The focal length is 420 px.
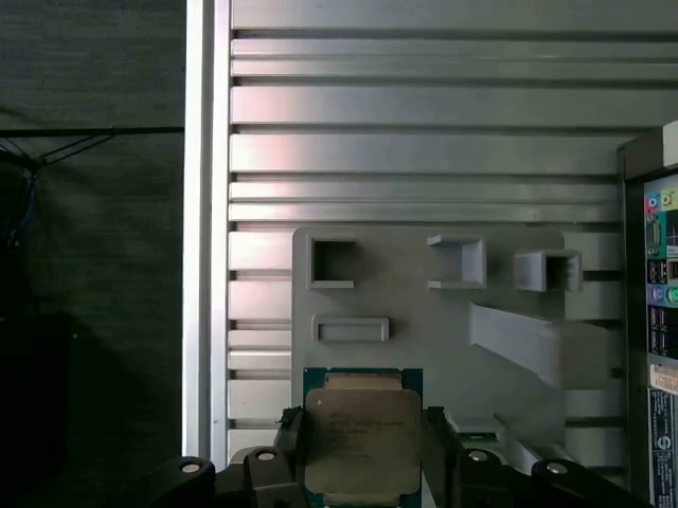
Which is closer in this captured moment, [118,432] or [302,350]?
[302,350]

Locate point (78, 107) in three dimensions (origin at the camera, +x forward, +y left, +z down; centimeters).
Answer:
(121.1, 75.1, -44.0)

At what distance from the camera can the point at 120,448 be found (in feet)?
3.814

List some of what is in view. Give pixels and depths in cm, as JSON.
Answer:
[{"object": "grey plastic fixture block", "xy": [425, 319], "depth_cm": 33.3}, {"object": "cpu", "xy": [363, 418], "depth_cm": 15.3}]

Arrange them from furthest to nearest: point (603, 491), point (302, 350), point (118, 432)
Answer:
point (118, 432) → point (302, 350) → point (603, 491)

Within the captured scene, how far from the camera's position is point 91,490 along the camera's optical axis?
115.9 cm

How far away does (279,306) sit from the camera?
339mm

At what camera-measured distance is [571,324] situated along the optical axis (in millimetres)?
201

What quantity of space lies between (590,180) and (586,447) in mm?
218

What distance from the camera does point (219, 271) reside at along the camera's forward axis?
340mm

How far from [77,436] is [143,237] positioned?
0.585 metres

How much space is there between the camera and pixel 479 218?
1.120 ft

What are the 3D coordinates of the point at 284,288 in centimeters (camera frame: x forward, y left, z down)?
(34.0, 4.2, 2.4)

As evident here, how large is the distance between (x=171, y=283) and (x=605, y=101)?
110.0cm

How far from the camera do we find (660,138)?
0.290m

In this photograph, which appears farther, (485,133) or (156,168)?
(156,168)

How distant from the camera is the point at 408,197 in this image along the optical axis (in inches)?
13.48

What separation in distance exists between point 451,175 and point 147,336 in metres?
1.075
